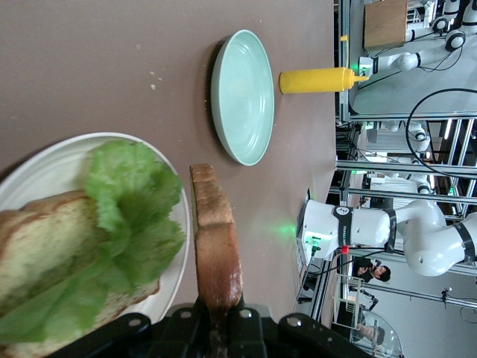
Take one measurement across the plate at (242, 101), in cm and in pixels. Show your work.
Physical size ~ 19.4 cm
Opposite edges: (242, 30), (242, 163)
Apparent size = 163 - 30 = 133 px
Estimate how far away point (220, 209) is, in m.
0.142
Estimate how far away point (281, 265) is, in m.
0.771
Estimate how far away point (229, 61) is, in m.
0.421
